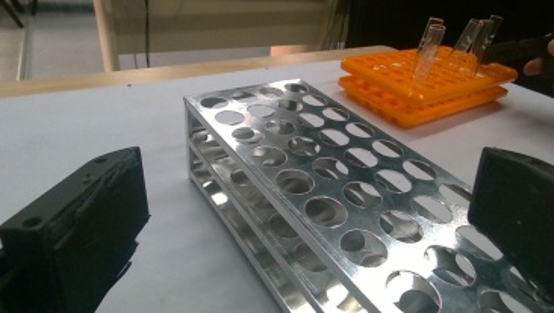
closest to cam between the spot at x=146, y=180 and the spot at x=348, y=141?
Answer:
the spot at x=348, y=141
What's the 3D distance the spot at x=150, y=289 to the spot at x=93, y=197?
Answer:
13.7cm
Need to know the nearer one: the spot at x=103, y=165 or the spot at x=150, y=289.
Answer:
the spot at x=103, y=165
